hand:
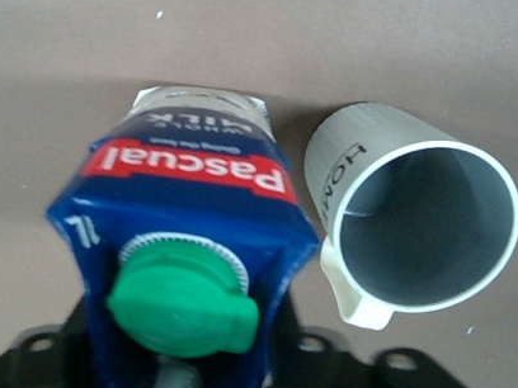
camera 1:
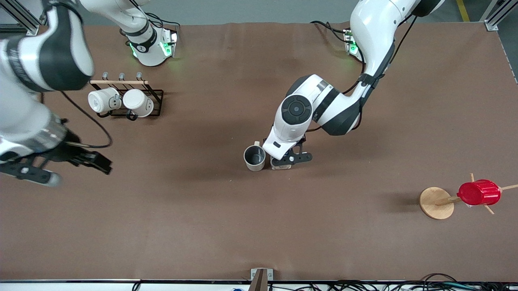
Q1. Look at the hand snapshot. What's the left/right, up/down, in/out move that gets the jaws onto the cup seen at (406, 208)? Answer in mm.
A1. 120 mm to the right; 8 mm up; 127 mm forward.

